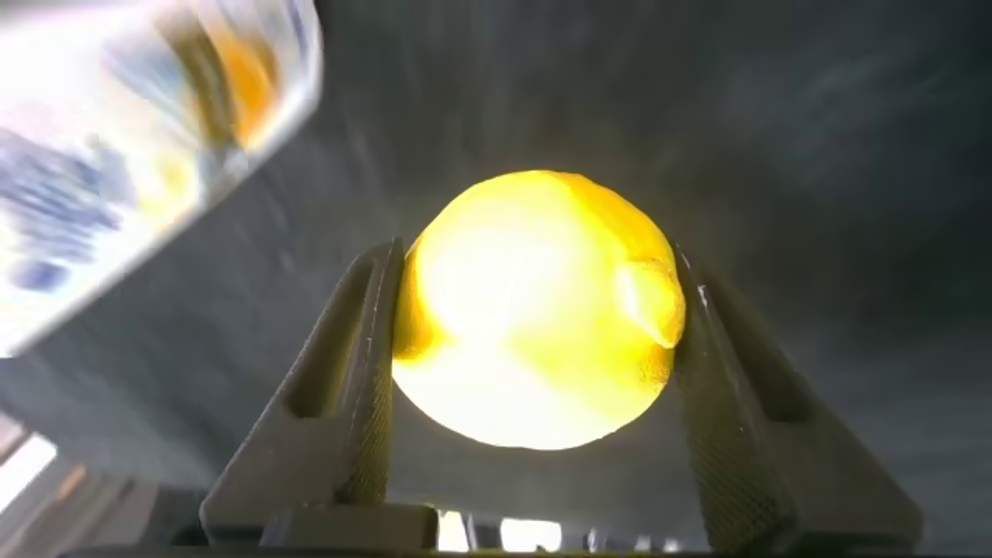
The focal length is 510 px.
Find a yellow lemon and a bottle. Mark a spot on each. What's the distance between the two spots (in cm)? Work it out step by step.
Yellow lemon: at (543, 304), depth: about 10.1 cm
Bottle: at (152, 103), depth: about 11.5 cm
Offset in the image plane: about 10.0 cm
Depth offset = 11.5 - 10.1 = 1.4 cm
Total distance = sqrt(offset in the image plane^2 + depth offset^2) = sqrt(10.0^2 + 1.4^2) = 10.1 cm
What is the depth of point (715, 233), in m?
0.183
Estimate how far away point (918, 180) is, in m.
0.154
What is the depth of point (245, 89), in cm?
13.8
